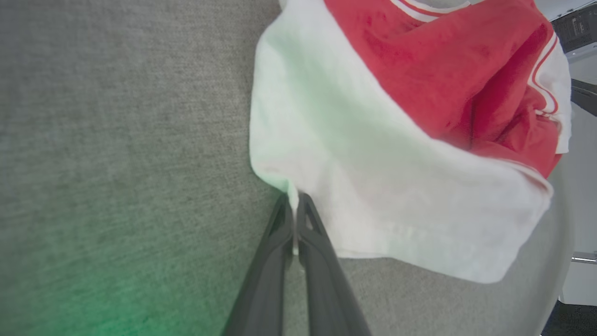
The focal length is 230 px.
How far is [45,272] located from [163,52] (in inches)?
3.41

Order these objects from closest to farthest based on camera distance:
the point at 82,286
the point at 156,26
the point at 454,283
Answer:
1. the point at 82,286
2. the point at 156,26
3. the point at 454,283

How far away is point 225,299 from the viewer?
8.9 cm

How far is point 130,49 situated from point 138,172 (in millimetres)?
48

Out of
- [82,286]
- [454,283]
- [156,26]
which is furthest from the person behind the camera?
[454,283]

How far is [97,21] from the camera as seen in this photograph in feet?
0.28

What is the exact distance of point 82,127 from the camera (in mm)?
77

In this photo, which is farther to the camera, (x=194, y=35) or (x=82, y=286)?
(x=194, y=35)

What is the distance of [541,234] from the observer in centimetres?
24.1

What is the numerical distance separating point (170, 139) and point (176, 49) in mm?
39

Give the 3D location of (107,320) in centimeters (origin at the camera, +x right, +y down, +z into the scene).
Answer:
(-6.3, 5.4, 7.3)

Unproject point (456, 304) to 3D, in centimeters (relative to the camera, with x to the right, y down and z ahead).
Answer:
(11.0, 10.0, 15.3)

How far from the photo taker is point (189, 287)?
84mm

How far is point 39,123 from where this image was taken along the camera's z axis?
0.07 meters

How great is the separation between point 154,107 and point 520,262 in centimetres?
31.4

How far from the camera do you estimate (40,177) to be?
0.07m

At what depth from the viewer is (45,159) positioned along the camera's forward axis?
0.07 m

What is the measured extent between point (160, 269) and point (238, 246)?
0.03m

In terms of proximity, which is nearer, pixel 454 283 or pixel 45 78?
pixel 45 78

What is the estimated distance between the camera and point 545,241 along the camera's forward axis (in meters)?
0.25

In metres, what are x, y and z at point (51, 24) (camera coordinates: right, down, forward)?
(-0.088, -0.048, 0.077)

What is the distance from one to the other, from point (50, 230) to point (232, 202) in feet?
0.19
